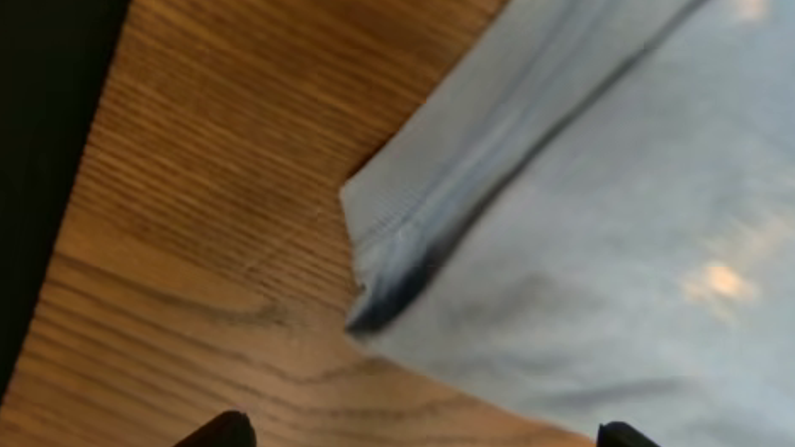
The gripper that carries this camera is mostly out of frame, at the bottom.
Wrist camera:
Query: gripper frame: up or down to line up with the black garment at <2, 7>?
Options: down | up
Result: up
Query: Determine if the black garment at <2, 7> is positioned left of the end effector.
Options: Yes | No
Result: Yes
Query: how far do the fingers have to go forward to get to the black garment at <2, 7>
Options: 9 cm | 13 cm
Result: 9 cm
